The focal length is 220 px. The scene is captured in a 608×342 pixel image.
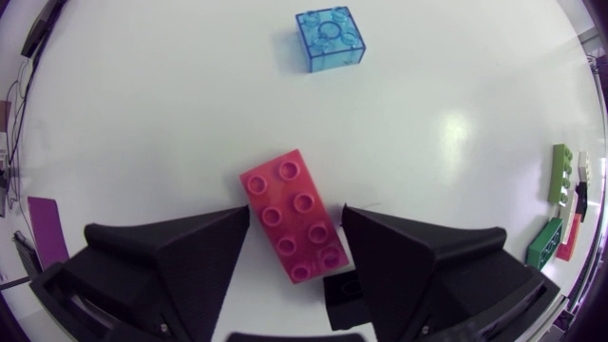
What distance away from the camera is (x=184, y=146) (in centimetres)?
12.3

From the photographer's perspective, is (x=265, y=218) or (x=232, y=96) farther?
(x=232, y=96)

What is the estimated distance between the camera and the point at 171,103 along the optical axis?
0.125m

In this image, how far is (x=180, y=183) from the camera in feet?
0.401

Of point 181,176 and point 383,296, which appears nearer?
point 383,296

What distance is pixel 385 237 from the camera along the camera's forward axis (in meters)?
0.074

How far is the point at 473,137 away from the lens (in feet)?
0.354

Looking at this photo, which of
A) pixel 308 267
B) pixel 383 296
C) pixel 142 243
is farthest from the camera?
pixel 308 267

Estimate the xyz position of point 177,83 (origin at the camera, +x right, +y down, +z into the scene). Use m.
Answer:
(-0.079, -0.048, 0.125)

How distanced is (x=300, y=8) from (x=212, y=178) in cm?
12.3

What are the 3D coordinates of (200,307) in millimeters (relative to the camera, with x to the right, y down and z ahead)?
(-37, 61, 64)

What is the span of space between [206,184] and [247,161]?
30 mm

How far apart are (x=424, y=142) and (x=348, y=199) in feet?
0.188

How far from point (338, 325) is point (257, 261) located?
0.198 feet

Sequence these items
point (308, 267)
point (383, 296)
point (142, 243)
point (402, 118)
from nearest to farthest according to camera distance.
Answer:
point (142, 243) < point (383, 296) < point (308, 267) < point (402, 118)

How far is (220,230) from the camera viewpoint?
0.285ft

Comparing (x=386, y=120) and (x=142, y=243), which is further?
(x=386, y=120)

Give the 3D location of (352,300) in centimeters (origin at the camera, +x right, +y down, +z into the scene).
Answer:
(2.8, 7.0, 8.3)

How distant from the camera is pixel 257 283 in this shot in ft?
0.382

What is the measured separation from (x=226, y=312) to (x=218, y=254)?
0.076 metres

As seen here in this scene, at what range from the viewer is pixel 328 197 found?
115mm

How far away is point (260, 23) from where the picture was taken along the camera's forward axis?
4.80 inches

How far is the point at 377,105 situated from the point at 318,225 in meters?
0.073
